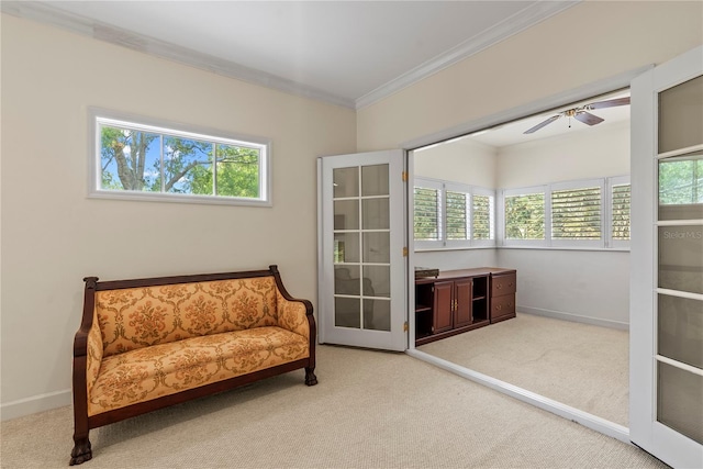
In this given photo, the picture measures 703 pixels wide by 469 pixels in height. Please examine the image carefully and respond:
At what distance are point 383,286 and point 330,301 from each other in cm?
64

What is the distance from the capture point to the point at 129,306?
2484 millimetres

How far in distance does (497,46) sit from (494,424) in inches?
107

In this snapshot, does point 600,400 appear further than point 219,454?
Yes

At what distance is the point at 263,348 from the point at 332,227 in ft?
5.20

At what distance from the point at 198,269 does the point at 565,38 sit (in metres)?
3.30

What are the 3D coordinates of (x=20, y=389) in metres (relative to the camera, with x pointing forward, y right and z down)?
(2.31, -2.29, 1.07)

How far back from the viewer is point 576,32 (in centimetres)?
213

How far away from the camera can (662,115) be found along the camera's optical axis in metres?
1.74

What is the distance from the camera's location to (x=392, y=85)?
3.51 m

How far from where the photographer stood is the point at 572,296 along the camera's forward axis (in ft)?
15.7

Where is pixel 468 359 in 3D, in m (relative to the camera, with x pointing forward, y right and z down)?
(3.32, 1.16, 1.24)

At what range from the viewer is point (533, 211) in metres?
5.36

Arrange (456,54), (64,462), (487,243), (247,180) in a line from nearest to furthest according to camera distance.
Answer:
1. (64,462)
2. (456,54)
3. (247,180)
4. (487,243)

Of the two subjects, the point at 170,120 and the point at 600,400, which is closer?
the point at 600,400

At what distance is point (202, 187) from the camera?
3.13m

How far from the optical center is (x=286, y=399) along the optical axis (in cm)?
249

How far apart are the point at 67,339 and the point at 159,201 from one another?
3.97 ft

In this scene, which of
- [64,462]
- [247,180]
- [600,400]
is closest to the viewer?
[64,462]

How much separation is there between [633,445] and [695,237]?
1.22 m

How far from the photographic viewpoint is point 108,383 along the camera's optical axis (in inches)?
75.9

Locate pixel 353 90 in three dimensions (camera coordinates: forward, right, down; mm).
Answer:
(3715, 18, -1601)

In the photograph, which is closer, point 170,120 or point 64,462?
point 64,462
